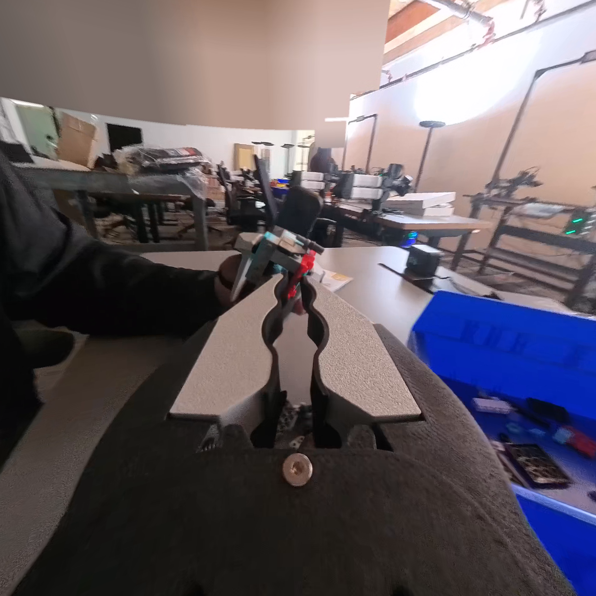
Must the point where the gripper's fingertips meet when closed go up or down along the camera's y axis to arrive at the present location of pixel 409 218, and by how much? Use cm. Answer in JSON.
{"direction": "up", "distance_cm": 43.1}

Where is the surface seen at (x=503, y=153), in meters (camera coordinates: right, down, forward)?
(1.982, -1.396, 2.410)

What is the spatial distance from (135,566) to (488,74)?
510.9 cm

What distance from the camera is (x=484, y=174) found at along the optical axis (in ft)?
11.464

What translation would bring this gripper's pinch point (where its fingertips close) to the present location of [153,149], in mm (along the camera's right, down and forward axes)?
(-853, -863, 1325)

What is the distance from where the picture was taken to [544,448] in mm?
223

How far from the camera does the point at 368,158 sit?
4484 mm

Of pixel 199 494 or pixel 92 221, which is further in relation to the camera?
pixel 92 221

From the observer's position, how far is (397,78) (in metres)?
4.612

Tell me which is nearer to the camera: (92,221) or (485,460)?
(485,460)

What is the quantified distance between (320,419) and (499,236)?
386.2cm

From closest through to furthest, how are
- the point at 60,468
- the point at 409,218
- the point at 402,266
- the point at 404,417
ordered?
the point at 404,417 → the point at 60,468 → the point at 402,266 → the point at 409,218

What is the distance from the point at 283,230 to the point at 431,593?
16.5 cm

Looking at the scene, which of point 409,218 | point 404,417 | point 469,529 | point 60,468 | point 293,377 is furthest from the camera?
point 409,218

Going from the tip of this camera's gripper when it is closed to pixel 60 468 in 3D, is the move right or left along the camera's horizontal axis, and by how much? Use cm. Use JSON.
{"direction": "left", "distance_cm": 17.3}

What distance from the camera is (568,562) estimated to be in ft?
0.345

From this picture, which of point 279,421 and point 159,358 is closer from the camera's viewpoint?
point 279,421

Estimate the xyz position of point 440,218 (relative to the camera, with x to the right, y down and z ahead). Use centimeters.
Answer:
(86.2, -47.7, 150.8)

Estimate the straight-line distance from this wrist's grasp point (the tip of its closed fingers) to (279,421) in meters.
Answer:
0.145

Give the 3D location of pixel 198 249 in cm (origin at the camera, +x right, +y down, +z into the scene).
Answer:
(-76.5, -37.3, 193.0)

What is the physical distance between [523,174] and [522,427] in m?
3.449

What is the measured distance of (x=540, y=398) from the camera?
0.886 feet

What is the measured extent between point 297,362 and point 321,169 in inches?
78.16

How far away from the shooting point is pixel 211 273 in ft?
1.111

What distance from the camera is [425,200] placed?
1.536 metres

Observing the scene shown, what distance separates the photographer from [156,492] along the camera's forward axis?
1.84 inches
